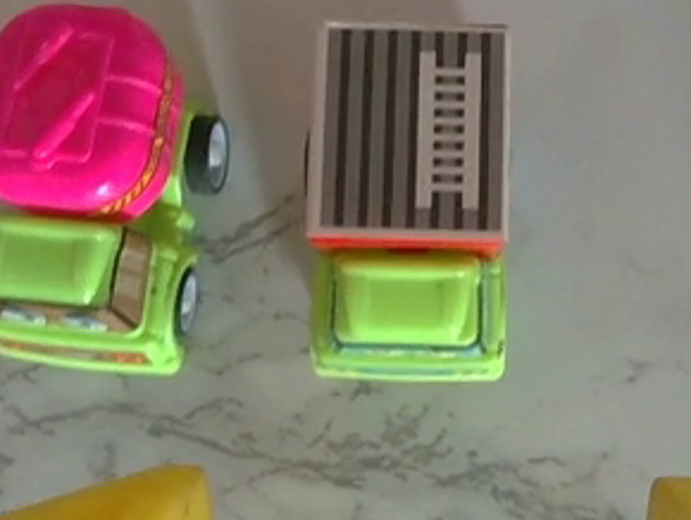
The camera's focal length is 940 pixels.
Camera distance of the surface at 525,1?
0.156 m.
Based on this photo, what's the distance between the surface at 525,1 and the surface at 177,182?
0.066 m.
distance from the surface at 625,29 to the surface at 189,213?
0.080 m.
Of the surface at 189,213 and the surface at 368,215, is the latter farther from the camera? True or false?
False.
In terms of distance to the camera, which is greater: the surface at 582,223 or the surface at 103,82?
The surface at 582,223.
